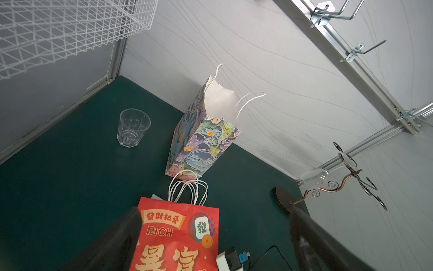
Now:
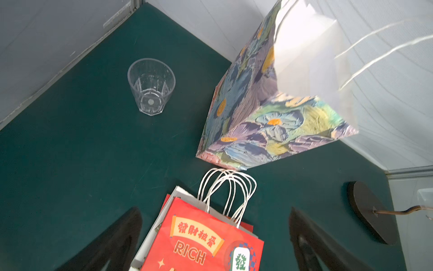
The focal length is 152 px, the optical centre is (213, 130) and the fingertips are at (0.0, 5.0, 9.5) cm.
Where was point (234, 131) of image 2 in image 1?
[191, 141]
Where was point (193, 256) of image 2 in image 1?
[162, 233]
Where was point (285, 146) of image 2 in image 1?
[218, 148]
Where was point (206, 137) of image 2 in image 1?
[172, 157]
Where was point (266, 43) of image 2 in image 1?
[202, 99]
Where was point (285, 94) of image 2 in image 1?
[210, 116]
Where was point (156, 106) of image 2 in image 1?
[133, 141]
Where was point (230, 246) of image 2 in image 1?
[191, 219]
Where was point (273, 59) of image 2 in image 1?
[204, 105]
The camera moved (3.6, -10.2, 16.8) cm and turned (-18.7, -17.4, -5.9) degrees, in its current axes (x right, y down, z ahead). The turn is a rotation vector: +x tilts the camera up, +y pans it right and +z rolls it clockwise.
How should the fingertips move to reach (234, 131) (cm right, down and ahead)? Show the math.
In image 1: (191, 141)
Lens distortion: small
Corrected for the turn = (191, 141) rotated by (18.7, 17.4, 5.9) degrees = (240, 90)
Disparity in y = 90 - 131 = -41 px
Pixels from centre = 90 - 130 = -40 px
Depth = (focal length * move down - pixels from centre * move ahead) / disparity = (152 * (-10.2) - (-40) * 16.8) / (-41) = (-1550.4 - (-672)) / (-41) = -878.4 / (-41) = 21.4 cm
Right of the camera = (x - centre x) * depth / focal length = (234 - 213) * 21.4 / 152 = 3.0 cm
Down from the camera = (y - centre y) * depth / focal length = (131 - 130) * 21.4 / 152 = 0.1 cm
Offset = (right, down, depth) - fingertips = (3.0, 0.1, 21.4) - (0.0, 5.0, 9.5) = (3.0, -4.9, 11.9) cm
Between the fingers? no
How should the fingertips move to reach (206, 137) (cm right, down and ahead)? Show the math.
In image 1: (172, 157)
Lens distortion: small, but non-square pixels can throw off triangulation
Depth: about 33.0 cm
Right of the camera = (x - centre x) * depth / focal length = (206 - 213) * 33.0 / 152 = -1.5 cm
Down from the camera = (y - centre y) * depth / focal length = (137 - 130) * 33.0 / 152 = 1.5 cm
Offset = (right, down, depth) - fingertips = (-1.5, 1.5, 33.0) - (0.0, 5.0, 9.5) = (-1.5, -3.5, 23.5) cm
Between the fingers? no
